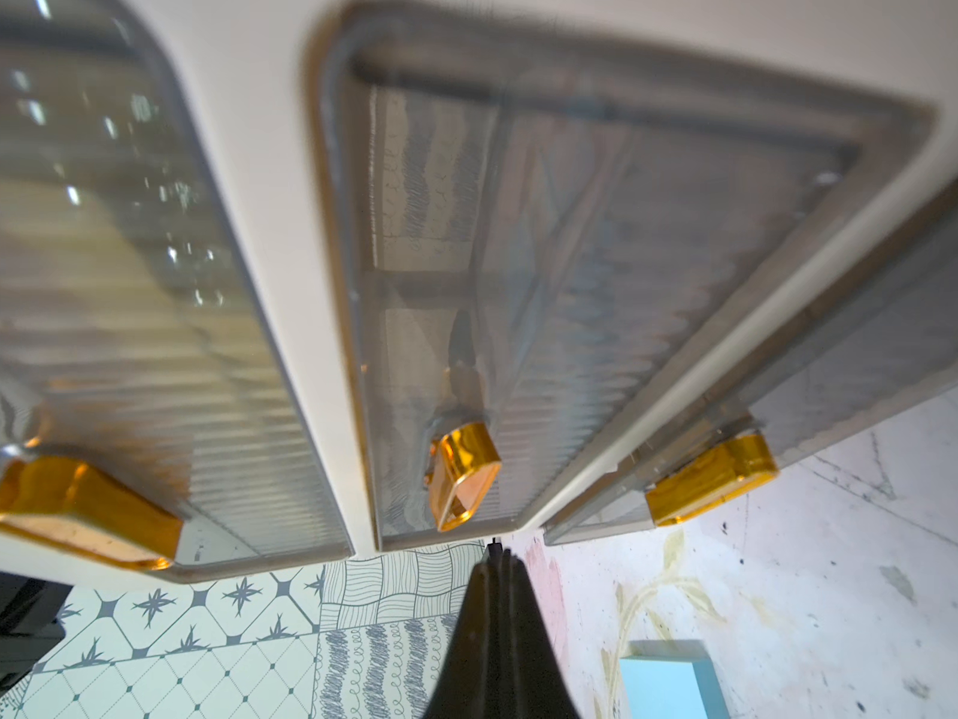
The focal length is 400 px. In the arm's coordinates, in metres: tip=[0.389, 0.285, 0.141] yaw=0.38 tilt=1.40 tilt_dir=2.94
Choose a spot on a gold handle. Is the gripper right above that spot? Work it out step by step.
Gold handle: at (740, 470)
Going straight down, the gripper lands at: (903, 547)
Offset right in the image ~ 0.006 m, ignoring height (the point only appears left of the landing spot because of the viewpoint)
Offset up in the image ~ 0.023 m
Image right, in the arm's axes = (cos(yaw), sin(yaw)) = (cos(0.38), sin(0.38)) = (0.929, 0.371)
Image up, in the arm's axes = (-sin(yaw), cos(yaw)) = (-0.371, 0.929)
Move = offset right * image right + offset up * image up = 0.006 * (0.929, 0.371) + 0.023 * (-0.371, 0.929) = (-0.003, 0.024) m
Goal = tip + move = (0.389, 0.285) + (-0.003, 0.024) = (0.386, 0.309) m
Length of the move = sqrt((-0.003)**2 + 0.024**2) = 0.024 m
Lined up (within 0.02 m)? 0.024 >= 0.02, so no
